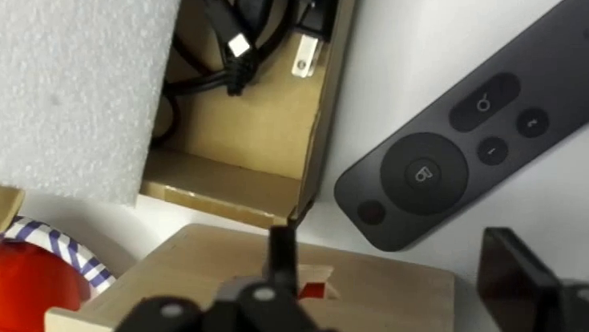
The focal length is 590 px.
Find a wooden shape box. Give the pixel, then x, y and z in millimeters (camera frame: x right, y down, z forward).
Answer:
(403, 289), at (49, 55, 262)

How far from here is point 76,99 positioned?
0.772 ft

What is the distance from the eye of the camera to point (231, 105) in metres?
0.294

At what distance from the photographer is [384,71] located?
0.898ft

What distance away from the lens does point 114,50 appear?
23.3cm

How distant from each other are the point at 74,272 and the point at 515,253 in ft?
0.791

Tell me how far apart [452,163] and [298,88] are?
0.080m

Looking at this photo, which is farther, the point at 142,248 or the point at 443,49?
the point at 142,248

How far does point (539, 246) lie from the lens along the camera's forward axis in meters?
0.275

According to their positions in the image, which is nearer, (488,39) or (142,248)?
(488,39)

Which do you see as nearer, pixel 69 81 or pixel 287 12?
pixel 69 81

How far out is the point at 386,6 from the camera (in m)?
0.266

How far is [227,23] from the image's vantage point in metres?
0.247

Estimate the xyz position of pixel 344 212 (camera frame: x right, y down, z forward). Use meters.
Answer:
(0.025, 0.023, 0.290)

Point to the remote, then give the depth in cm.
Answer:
(491,120), 26.2 cm

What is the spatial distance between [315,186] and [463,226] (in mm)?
73

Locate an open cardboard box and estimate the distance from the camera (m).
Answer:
(243, 185), 0.280 m

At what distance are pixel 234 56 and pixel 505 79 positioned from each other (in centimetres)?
11.7

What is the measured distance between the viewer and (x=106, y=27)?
231mm

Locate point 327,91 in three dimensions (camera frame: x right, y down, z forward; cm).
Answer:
(1.4, -3.2, 25.6)
